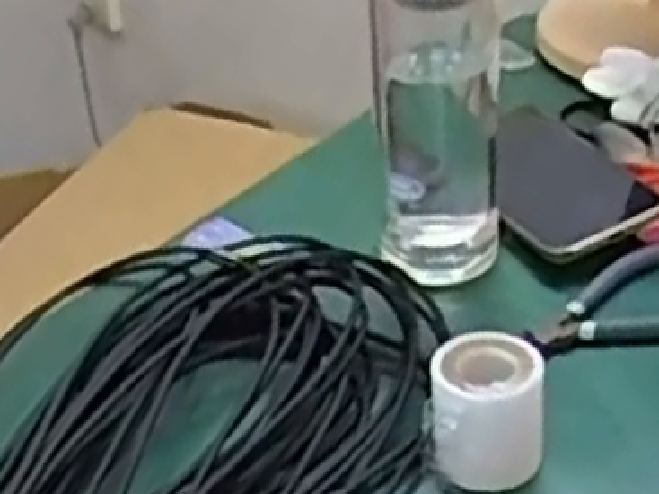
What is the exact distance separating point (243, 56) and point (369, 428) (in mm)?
1038

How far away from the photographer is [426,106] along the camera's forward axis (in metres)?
0.674

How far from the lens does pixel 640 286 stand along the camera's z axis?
68.1cm

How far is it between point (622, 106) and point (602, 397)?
11.04 inches

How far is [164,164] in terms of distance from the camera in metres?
1.545

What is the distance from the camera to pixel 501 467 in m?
0.562

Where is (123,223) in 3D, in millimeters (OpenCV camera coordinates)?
(-240, -27, 1557)

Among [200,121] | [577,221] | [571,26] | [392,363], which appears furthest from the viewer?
[200,121]

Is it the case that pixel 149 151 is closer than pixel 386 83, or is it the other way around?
pixel 386 83

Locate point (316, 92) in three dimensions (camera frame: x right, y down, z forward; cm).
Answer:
(-1.5, -18.1, 156.0)

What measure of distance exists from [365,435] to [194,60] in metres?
1.105

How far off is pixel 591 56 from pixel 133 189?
79.9cm

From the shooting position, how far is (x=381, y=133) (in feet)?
2.241

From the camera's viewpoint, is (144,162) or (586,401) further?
(144,162)

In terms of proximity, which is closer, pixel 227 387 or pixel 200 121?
pixel 227 387

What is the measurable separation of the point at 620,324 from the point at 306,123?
0.990 m

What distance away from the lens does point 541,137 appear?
76.9 cm

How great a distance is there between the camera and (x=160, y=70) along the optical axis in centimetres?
168.0

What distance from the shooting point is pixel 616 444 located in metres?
0.580

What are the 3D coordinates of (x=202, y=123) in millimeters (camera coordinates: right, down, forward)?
(-146, -142, 1532)

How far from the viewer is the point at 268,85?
158.7 cm

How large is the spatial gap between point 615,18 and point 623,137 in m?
0.162

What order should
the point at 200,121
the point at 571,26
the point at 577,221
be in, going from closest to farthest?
1. the point at 577,221
2. the point at 571,26
3. the point at 200,121
